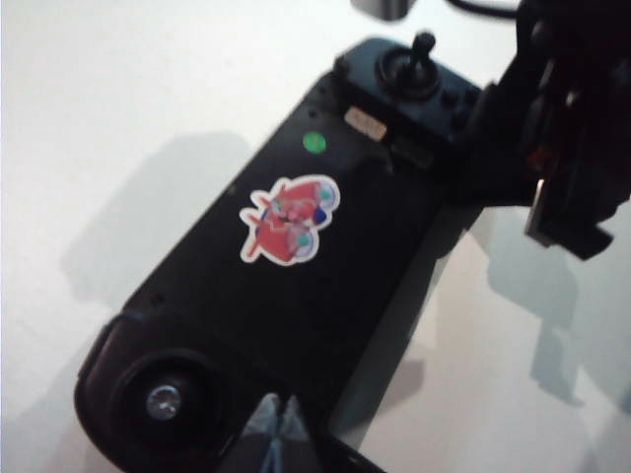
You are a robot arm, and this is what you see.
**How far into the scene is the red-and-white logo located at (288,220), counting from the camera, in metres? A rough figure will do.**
Estimated at 0.18 metres.

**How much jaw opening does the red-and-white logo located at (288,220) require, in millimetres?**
I'd estimate 35 millimetres.

